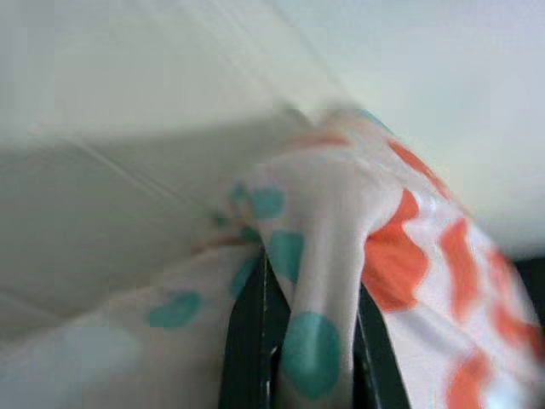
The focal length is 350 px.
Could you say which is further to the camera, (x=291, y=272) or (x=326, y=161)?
(x=326, y=161)

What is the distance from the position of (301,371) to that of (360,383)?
1.3cm

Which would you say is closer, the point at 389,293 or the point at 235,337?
the point at 235,337

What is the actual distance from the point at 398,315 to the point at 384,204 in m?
0.035

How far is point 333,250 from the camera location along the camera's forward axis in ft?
0.242

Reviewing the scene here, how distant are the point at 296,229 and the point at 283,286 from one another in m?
0.014

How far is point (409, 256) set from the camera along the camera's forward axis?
0.122m

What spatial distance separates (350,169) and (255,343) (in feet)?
0.183

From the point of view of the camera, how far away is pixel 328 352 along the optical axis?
0.214 feet

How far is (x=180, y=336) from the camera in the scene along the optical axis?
0.283ft

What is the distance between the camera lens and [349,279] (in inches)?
2.75

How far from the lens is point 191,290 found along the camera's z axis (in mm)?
99

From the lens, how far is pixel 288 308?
71mm

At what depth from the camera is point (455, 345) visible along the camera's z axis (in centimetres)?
12.2

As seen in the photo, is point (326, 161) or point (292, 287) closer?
point (292, 287)

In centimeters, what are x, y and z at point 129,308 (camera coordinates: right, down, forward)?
(-4.1, 3.0, 9.8)

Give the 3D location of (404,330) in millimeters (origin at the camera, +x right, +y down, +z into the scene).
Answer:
(41, 40, 108)

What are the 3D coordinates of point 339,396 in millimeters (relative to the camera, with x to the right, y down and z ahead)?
(12, 36, 64)

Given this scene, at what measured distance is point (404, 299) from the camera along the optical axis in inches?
4.29

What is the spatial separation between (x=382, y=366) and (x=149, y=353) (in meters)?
0.054

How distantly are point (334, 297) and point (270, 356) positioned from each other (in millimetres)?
17
